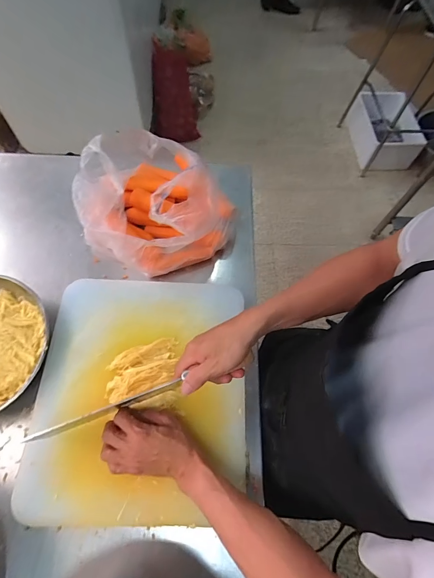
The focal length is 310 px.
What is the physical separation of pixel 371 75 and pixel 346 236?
3.076 feet

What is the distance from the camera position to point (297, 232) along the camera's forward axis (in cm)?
180.7

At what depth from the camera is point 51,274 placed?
2.106 ft

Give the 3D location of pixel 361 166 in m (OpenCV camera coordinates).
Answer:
(0.936, -0.798, 2.023)

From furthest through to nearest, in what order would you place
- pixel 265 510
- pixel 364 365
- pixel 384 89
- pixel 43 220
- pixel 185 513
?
1. pixel 384 89
2. pixel 43 220
3. pixel 185 513
4. pixel 265 510
5. pixel 364 365

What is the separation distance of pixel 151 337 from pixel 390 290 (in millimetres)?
403

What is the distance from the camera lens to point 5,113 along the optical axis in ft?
5.330

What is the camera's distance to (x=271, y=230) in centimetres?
179.9

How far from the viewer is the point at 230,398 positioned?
53.4cm

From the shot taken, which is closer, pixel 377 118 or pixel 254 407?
pixel 254 407

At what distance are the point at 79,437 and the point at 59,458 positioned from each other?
3.7 cm

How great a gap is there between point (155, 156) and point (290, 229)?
4.202ft

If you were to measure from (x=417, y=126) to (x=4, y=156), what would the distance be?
2376mm

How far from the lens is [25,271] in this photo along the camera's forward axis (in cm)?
62.8

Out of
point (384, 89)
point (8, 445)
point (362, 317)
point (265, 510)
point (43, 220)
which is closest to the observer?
point (362, 317)

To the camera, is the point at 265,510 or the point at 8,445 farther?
the point at 8,445

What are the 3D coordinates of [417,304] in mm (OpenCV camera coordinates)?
(170, 13, 264)

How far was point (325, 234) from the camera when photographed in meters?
1.802

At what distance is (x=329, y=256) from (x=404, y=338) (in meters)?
1.552

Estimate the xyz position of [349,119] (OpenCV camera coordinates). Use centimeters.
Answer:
(86.9, -111.4, 204.4)

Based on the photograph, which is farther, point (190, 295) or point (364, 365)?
point (190, 295)

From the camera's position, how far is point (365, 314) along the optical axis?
335 mm

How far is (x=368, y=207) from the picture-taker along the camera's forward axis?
1875 mm
